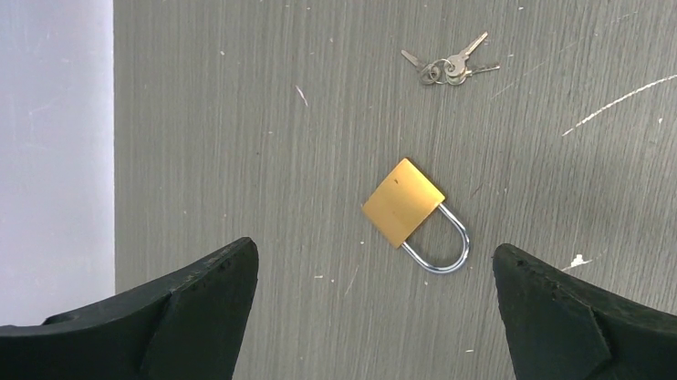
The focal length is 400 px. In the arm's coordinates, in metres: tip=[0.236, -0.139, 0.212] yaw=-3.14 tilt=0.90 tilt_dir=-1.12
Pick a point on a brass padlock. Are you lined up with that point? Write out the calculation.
Brass padlock: pixel (407, 198)
Where the gripper would land, going straight down: (492, 206)
Error right in the picture ≈ -0.068 m
Error up in the picture ≈ 0.005 m
Picture right, in the arm's axes = (cos(yaw), sin(yaw)) = (cos(-3.14), sin(-3.14)) = (-1.000, -0.002)
Picture up, in the arm's axes = (-sin(yaw), cos(yaw)) = (0.002, -1.000)
Move = error right · picture right + error up · picture up = -0.068 · (-1.000, -0.002) + 0.005 · (0.002, -1.000) = (0.068, -0.005) m
New position = tip + move = (0.236, -0.139) + (0.068, -0.005) = (0.304, -0.144) m
Distance to move = √(0.068² + (-0.005)²) = 0.068 m
Lined up (within 0.02 m)? 0.068 ≥ 0.02, so no
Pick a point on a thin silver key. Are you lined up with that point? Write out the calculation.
Thin silver key: pixel (429, 72)
Where the gripper would land, going straight down: (492, 206)
Error right in the picture ≈ -0.054 m
Error up in the picture ≈ 0.112 m
Picture right, in the arm's axes = (cos(yaw), sin(yaw)) = (cos(-3.14), sin(-3.14)) = (-1.000, -0.002)
Picture up, in the arm's axes = (-sin(yaw), cos(yaw)) = (0.002, -1.000)
Move = error right · picture right + error up · picture up = -0.054 · (-1.000, -0.002) + 0.112 · (0.002, -1.000) = (0.054, -0.112) m
New position = tip + move = (0.236, -0.139) + (0.054, -0.112) = (0.290, -0.251) m
Distance to move = √(0.054² + (-0.112)²) = 0.124 m
Lined up (within 0.02 m)? 0.124 ≥ 0.02, so no
